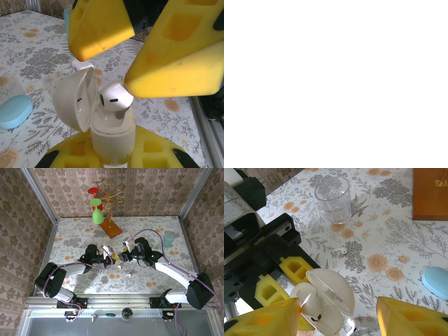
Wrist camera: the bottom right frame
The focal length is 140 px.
Measured against the loose white earbud at pixel (x=354, y=324) and the pale blue case at pixel (x=436, y=281), the gripper tips sit closer to the loose white earbud.
